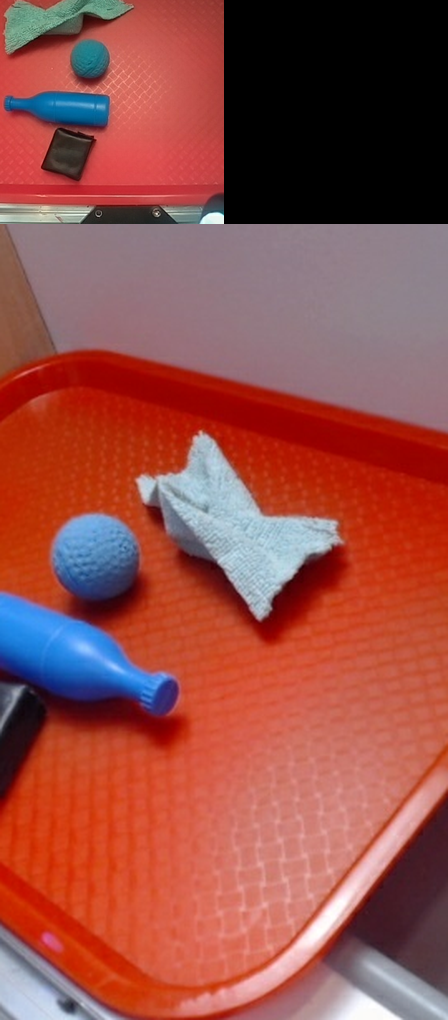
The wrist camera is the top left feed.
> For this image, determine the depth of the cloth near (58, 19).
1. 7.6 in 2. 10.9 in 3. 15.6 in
2
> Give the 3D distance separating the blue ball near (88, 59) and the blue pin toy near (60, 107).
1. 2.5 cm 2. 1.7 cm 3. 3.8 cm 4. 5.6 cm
4
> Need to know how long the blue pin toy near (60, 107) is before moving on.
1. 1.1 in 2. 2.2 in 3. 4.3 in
3
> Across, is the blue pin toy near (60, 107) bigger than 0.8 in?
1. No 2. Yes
2
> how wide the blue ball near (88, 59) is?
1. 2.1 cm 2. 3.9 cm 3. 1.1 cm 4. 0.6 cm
2
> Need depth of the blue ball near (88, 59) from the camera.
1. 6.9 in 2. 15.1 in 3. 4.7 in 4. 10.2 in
4
